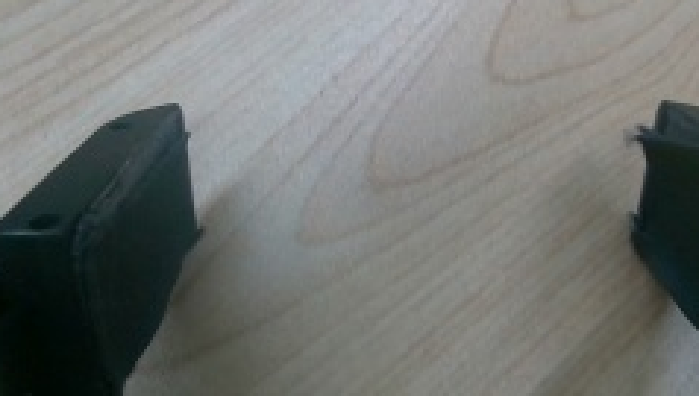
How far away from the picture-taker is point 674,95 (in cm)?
11.1

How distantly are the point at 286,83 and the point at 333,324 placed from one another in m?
0.044

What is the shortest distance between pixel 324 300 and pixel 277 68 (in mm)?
44

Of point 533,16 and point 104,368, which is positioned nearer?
point 104,368

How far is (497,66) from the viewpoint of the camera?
0.376 feet

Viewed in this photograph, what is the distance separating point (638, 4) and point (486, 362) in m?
0.075

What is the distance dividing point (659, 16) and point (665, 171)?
1.86 inches

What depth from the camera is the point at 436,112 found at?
0.365 feet

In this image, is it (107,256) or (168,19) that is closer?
(107,256)

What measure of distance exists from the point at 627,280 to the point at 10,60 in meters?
0.115

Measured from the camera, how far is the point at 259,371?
0.097m

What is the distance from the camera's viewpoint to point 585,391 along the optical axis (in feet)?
0.307

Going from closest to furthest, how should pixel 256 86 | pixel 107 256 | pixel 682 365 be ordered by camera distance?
pixel 107 256 < pixel 682 365 < pixel 256 86

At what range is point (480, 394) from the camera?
0.094 m

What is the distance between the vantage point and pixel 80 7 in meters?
0.123

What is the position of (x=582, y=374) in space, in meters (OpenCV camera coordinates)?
(0.035, 0.026, 0.094)

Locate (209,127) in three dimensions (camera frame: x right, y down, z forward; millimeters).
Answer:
(-24, -12, 112)

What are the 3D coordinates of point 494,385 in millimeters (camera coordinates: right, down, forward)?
(21, 28, 94)

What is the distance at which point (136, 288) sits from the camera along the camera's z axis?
0.076 meters

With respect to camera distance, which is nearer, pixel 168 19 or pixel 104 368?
pixel 104 368

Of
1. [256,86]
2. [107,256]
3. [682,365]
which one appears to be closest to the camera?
[107,256]

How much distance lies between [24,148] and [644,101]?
0.359 ft

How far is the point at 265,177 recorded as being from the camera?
108 millimetres
